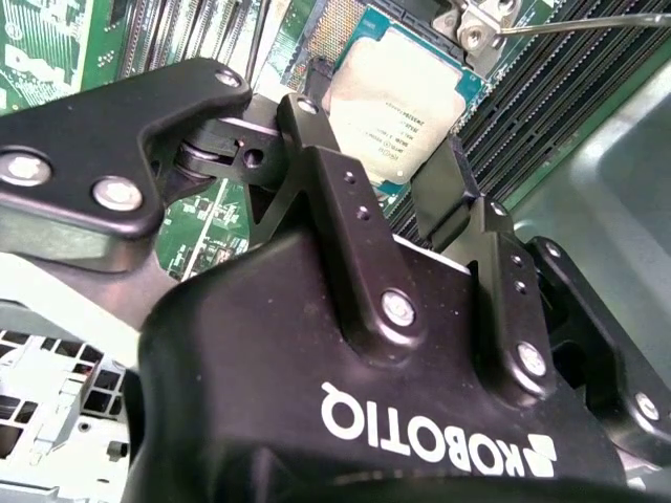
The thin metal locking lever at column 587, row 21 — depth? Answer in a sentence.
The thin metal locking lever at column 587, row 21 sits 10.5 centimetres from the camera.
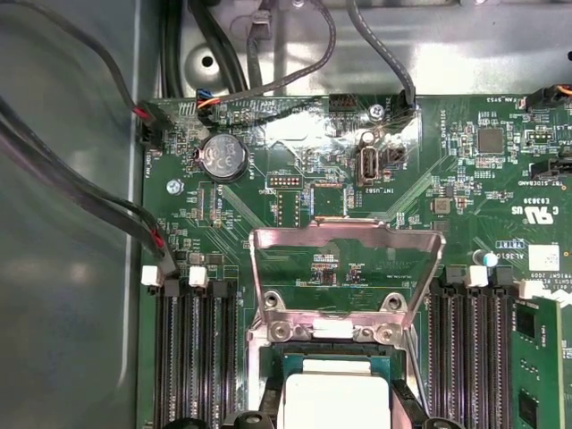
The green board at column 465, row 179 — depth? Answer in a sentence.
The green board at column 465, row 179 sits 16.1 centimetres from the camera.
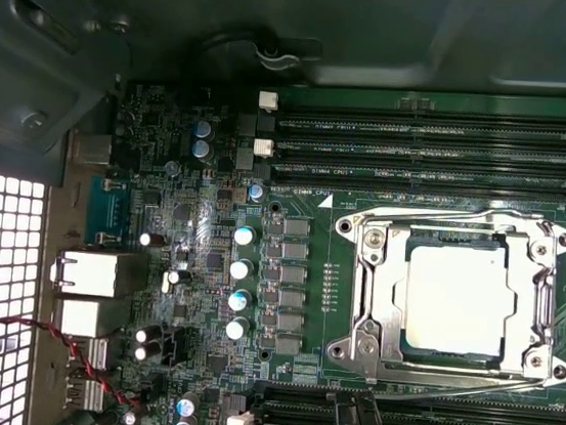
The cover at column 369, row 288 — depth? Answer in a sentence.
The cover at column 369, row 288 sits 17.2 centimetres from the camera.
